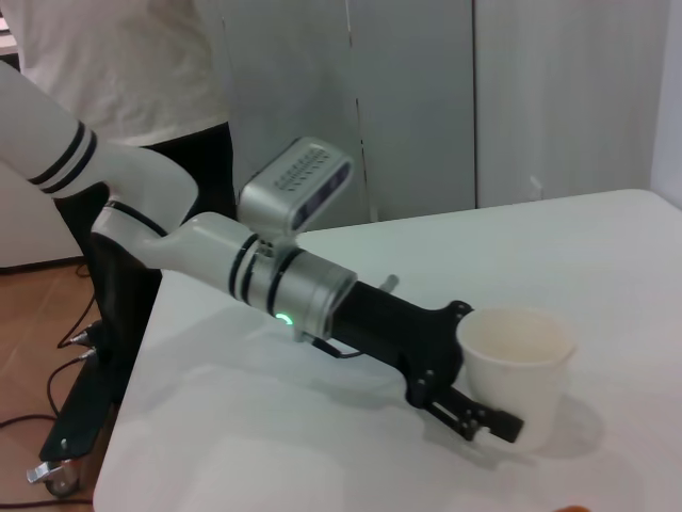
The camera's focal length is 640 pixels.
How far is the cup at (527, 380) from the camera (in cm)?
41.1
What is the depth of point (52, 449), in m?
1.521
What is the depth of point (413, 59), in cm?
201.5
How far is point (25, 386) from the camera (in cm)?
192.9
